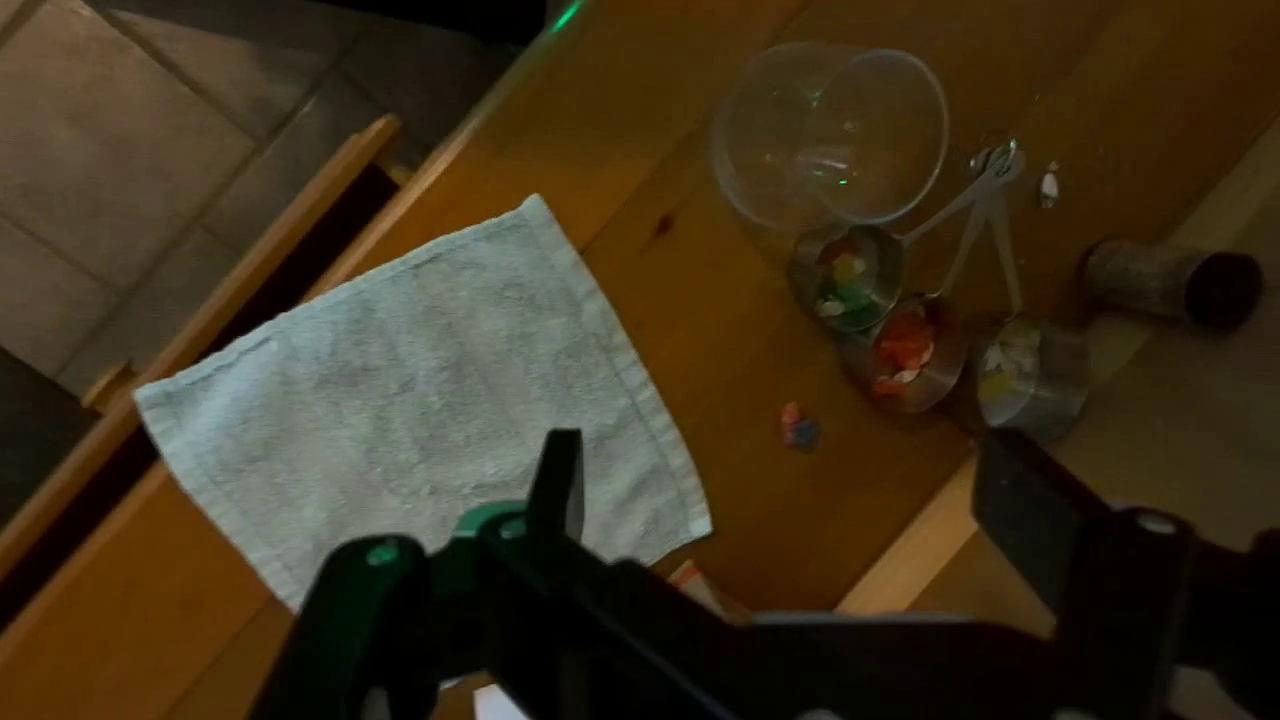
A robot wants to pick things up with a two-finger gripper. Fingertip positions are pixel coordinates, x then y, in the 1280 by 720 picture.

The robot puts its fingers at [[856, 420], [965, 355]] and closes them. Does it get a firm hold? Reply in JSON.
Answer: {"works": false, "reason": "finger_hits_object"}

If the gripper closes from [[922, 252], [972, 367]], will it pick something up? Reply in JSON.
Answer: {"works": true}

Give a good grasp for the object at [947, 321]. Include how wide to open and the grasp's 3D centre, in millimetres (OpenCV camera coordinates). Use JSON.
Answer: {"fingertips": [[959, 299], [999, 357]], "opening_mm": 55, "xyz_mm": [215, -23, 470]}

